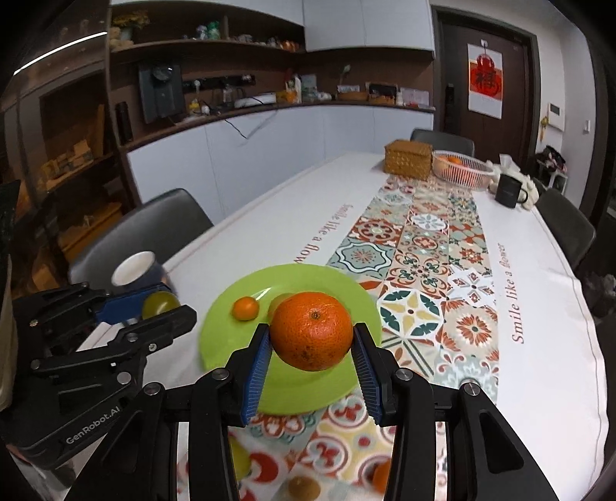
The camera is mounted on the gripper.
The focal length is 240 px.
### narrower than 1.7 cm, the orange at pixel column 311, row 327?
A) No B) Yes
A)

### Calculate the distance from the orange at pixel column 311, row 327 to the green plate at pixel column 292, row 390.
A) 23.6 cm B) 14.8 cm
B)

### Which one is closer to the lens, the green plate or the orange at pixel column 311, row 327, in this image?
A) the orange B) the green plate
A)

